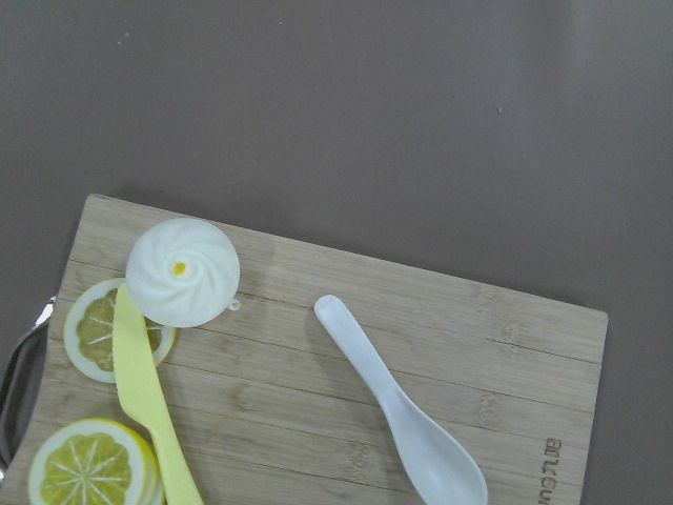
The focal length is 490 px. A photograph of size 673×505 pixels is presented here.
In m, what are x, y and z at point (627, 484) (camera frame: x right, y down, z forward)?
(0.189, 0.149, 0.316)

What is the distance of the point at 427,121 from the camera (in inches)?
12.97

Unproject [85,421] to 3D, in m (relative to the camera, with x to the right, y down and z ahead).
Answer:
(-0.131, 0.087, 0.255)

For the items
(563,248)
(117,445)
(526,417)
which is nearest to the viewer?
(117,445)

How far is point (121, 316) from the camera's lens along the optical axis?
10.67 inches

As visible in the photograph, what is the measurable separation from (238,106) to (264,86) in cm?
2.2

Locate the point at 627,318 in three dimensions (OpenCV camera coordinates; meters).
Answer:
(0.196, 0.042, 0.330)

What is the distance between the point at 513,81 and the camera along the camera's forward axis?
340mm

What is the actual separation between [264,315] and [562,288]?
0.20 m

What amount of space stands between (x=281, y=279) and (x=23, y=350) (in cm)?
15.3

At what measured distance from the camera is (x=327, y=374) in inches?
11.43

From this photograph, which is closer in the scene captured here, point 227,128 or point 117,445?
point 117,445

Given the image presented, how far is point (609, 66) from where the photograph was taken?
1.150ft

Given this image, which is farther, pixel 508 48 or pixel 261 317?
pixel 508 48

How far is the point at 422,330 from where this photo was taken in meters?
0.30

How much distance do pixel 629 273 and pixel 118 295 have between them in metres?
0.33

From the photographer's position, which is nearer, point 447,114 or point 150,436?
point 150,436

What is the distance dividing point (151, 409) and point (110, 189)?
13.4cm

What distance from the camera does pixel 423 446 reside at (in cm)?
28.5

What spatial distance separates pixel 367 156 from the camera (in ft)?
1.06

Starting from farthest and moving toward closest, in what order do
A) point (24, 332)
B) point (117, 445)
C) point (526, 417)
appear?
point (526, 417)
point (24, 332)
point (117, 445)

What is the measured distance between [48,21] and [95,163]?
0.319ft

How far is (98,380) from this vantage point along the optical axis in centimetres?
26.9
